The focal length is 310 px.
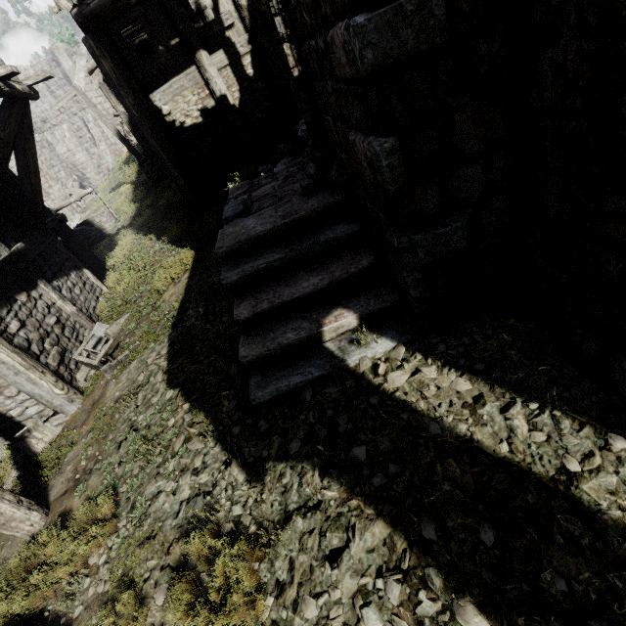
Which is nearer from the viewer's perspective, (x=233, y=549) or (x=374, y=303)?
(x=233, y=549)

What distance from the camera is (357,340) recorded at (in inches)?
166

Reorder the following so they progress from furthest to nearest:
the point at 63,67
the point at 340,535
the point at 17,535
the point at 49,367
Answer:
1. the point at 63,67
2. the point at 49,367
3. the point at 17,535
4. the point at 340,535

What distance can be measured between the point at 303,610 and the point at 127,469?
10.6ft

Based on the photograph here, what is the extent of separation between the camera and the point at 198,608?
3.00 metres

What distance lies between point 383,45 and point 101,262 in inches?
505

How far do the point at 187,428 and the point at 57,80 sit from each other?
4466 centimetres

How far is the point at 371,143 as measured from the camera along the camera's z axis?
8.62 ft

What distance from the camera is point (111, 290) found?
10.3m

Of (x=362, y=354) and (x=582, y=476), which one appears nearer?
(x=582, y=476)

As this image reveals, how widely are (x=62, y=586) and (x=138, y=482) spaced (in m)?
1.26

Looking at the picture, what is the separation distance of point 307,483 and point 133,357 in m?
5.00

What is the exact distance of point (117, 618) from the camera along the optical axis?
3.17m

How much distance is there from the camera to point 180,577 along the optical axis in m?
3.05

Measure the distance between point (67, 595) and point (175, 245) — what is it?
8266mm

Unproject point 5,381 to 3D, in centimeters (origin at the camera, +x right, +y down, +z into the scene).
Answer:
(-548, 123, 557)

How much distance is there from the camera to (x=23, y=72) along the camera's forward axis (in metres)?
30.8

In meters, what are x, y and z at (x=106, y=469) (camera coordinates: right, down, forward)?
(-3.17, 2.39, 4.79)

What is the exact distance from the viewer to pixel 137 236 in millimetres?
12375

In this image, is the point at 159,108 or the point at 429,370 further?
the point at 159,108

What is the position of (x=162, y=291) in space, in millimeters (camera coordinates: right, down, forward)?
(-3830, -536, 7984)

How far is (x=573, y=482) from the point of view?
2.46 m

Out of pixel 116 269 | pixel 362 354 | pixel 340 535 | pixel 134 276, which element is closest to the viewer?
pixel 340 535
